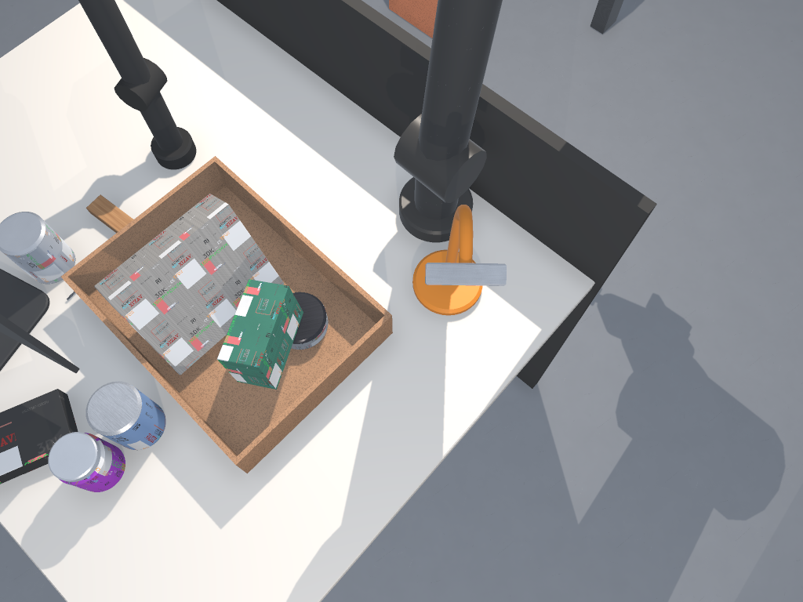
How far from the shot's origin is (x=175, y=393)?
94.9cm

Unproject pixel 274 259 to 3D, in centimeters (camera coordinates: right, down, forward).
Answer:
(-20.7, -6.8, 111.1)

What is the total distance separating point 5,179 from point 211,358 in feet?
1.664

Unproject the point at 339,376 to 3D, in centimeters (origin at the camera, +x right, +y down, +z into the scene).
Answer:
(-9.1, 11.2, 100.5)

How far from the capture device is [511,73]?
2041 mm

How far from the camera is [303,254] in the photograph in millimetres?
1101

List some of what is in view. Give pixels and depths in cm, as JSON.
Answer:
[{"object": "box", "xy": [261, 334], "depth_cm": 92.5}]

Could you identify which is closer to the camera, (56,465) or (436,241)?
(56,465)

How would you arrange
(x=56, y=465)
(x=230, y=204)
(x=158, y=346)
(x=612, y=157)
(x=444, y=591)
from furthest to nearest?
(x=612, y=157)
(x=444, y=591)
(x=230, y=204)
(x=158, y=346)
(x=56, y=465)

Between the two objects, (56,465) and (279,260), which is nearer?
(56,465)

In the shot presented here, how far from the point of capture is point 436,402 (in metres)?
1.022

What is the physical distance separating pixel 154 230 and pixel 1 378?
31.9cm

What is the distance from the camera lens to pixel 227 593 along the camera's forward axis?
0.919 m

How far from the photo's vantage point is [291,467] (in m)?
0.984

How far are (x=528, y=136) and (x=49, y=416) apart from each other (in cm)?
78.9

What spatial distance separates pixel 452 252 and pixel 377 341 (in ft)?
0.591

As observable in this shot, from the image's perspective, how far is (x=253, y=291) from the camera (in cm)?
96.0

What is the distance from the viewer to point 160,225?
1.104 metres
